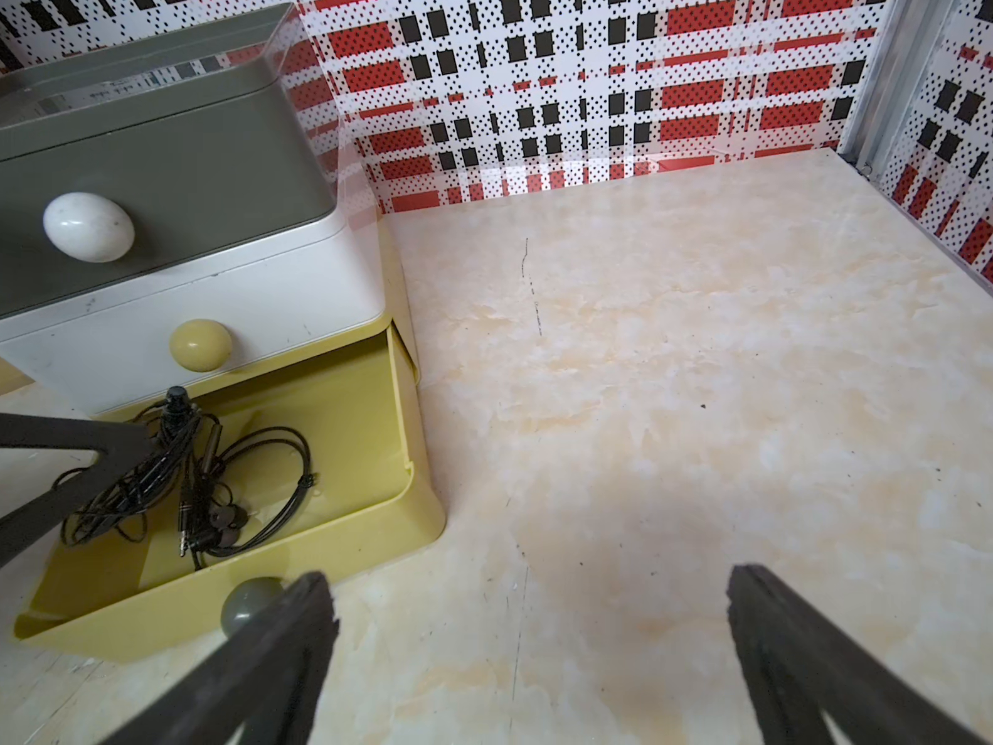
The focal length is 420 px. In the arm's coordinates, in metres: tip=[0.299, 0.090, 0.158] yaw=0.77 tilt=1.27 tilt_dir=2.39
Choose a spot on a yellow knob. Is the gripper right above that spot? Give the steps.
Yellow knob: pixel (200, 341)
Spot straight below the gripper: (580, 722)
Error right in the image ~ -0.195 m
Error up in the image ~ 0.144 m
Image right, in the arm's axes = (cos(yaw), sin(yaw)) = (cos(0.77), sin(0.77)) = (0.718, 0.696)
Image up, in the arm's axes = (-sin(yaw), cos(yaw)) = (-0.696, 0.718)
Move = error right * image right + error up * image up = -0.195 * (0.718, 0.696) + 0.144 * (-0.696, 0.718) = (-0.240, -0.032) m
New position = tip + move = (0.299, 0.090) + (-0.240, -0.032) = (0.059, 0.058) m
Length of the move = sqrt((-0.240)**2 + (-0.032)**2) = 0.242 m
Lined up (within 0.02 m)? 0.242 >= 0.02, so no
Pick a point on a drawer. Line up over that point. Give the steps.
Drawer: pixel (296, 296)
Spot straight below the gripper: (580, 722)
Error right in the image ~ -0.151 m
Error up in the image ~ 0.177 m
Image right, in the arm's axes = (cos(yaw), sin(yaw)) = (cos(0.77), sin(0.77)) = (0.718, 0.696)
Image up, in the arm's axes = (-sin(yaw), cos(yaw)) = (-0.696, 0.718)
Move = error right * image right + error up * image up = -0.151 * (0.718, 0.696) + 0.177 * (-0.696, 0.718) = (-0.232, 0.022) m
New position = tip + move = (0.299, 0.090) + (-0.232, 0.022) = (0.067, 0.112) m
Length of the move = sqrt((-0.232)**2 + 0.022**2) = 0.233 m
Lined up already (within 0.02 m)? 0.233 >= 0.02, so no
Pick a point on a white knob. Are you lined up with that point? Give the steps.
White knob: pixel (87, 225)
Spot straight below the gripper: (580, 722)
Error right in the image ~ -0.192 m
Error up in the image ~ 0.138 m
Image right, in the arm's axes = (cos(yaw), sin(yaw)) = (cos(0.77), sin(0.77)) = (0.718, 0.696)
Image up, in the arm's axes = (-sin(yaw), cos(yaw)) = (-0.696, 0.718)
Move = error right * image right + error up * image up = -0.192 * (0.718, 0.696) + 0.138 * (-0.696, 0.718) = (-0.234, -0.035) m
New position = tip + move = (0.299, 0.090) + (-0.234, -0.035) = (0.065, 0.055) m
Length of the move = sqrt((-0.234)**2 + (-0.035)**2) = 0.237 m
Lined up (within 0.02 m)? 0.237 >= 0.02, so no
